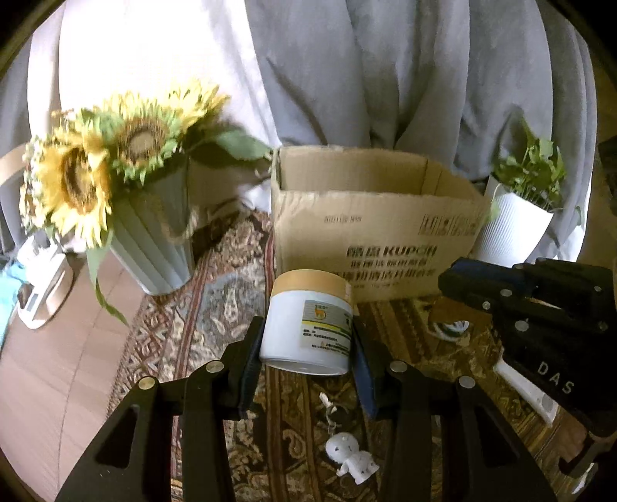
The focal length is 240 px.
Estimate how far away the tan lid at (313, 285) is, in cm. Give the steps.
Actual span ≈ 3.5 cm
Edges: (274, 281), (351, 289)
Span in the image = sqrt((351 - 274)^2 + (289 - 281)^2) = 77 px
Distance from the camera = focal length * actual span / span in the image = 240 * 3.5 / 77 = 10.9 cm
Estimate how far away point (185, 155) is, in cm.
23.1
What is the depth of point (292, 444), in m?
0.164
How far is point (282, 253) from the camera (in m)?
0.220
